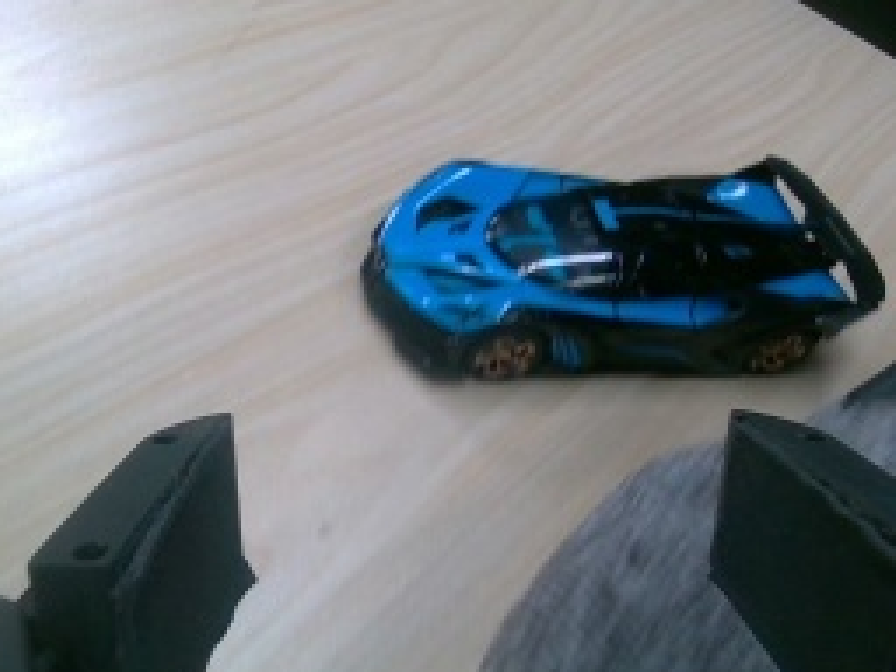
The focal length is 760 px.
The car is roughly 5.6 cm across.
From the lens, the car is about 21.0 cm away.
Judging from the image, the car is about 15.5 cm long.
